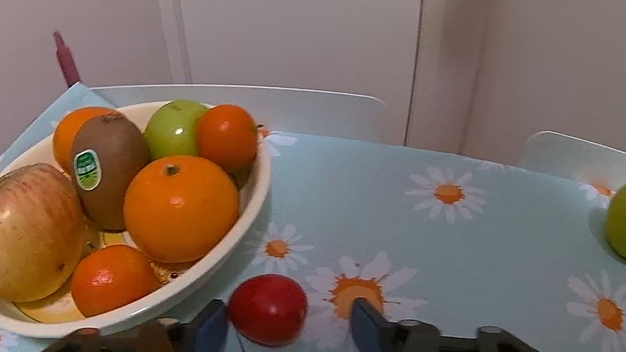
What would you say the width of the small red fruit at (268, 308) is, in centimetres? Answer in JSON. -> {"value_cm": 3.3}
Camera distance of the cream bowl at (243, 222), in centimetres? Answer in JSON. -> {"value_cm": 16.2}
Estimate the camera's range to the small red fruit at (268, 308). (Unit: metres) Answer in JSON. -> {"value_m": 0.146}
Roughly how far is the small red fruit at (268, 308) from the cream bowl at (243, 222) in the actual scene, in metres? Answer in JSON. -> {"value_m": 0.040}
